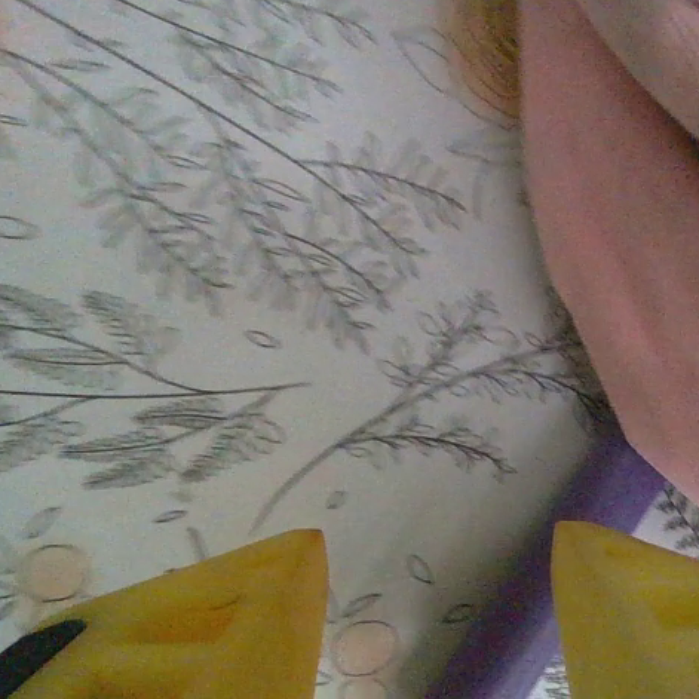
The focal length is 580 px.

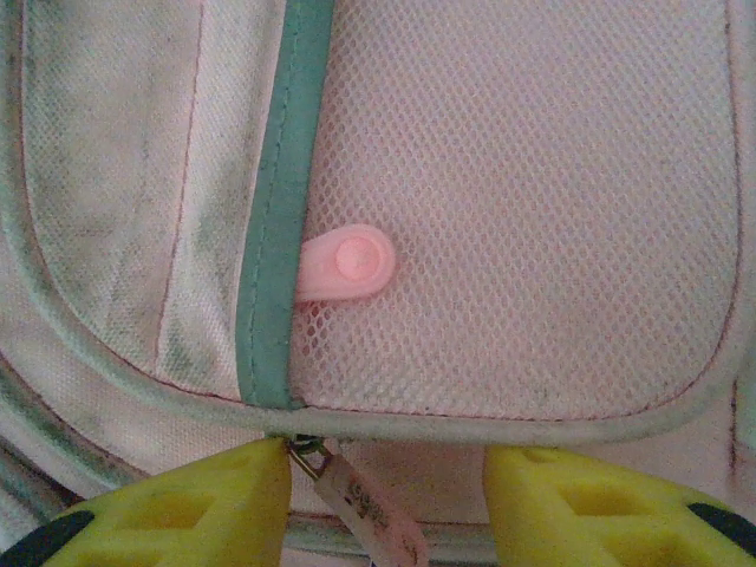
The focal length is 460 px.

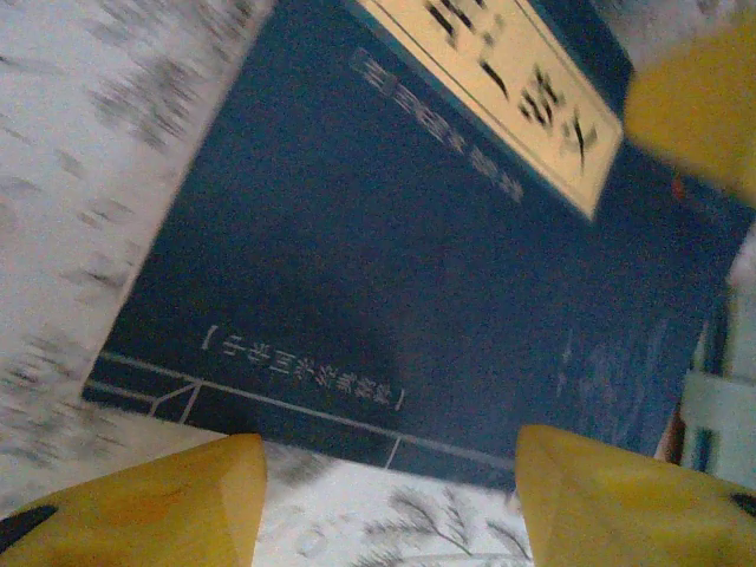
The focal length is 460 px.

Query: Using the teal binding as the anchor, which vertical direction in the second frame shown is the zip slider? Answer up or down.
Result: Down
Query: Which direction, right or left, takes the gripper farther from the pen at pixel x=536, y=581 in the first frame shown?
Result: Left
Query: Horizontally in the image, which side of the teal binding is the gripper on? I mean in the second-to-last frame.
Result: Right
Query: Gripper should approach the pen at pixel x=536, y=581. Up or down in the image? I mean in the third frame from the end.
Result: Down
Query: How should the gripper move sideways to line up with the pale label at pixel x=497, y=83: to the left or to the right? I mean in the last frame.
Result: Right
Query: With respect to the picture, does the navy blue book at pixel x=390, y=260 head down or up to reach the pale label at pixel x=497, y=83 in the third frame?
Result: Up
